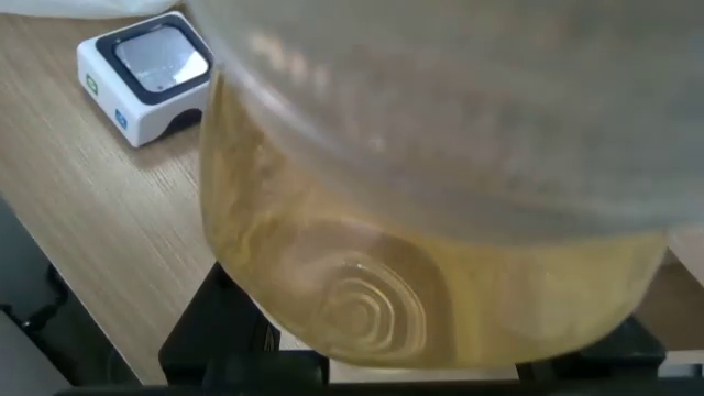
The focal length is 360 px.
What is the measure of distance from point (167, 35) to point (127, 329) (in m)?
0.280

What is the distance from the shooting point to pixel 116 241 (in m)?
0.316

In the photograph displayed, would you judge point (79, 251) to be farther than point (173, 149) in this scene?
No

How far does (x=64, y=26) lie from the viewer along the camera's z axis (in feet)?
1.237

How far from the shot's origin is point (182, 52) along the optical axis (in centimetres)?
36.1

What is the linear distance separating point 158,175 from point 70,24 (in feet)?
0.641

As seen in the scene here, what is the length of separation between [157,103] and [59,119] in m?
0.096

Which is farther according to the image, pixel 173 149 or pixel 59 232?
pixel 173 149

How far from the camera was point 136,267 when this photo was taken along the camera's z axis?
1.033 ft

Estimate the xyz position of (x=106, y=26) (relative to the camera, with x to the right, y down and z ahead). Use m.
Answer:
(-0.269, -0.185, 0.392)

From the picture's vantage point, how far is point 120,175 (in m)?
0.342

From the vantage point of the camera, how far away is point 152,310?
306mm

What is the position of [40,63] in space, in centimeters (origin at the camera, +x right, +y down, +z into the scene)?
(-30.6, -13.0, 35.1)

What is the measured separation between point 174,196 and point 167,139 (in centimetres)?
6.7

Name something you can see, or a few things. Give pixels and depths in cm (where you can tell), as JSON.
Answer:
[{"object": "bottle", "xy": [417, 253]}, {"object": "scanner", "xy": [149, 66], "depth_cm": 34.2}]

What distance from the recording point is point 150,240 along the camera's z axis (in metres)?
0.330

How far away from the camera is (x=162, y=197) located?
0.352 metres
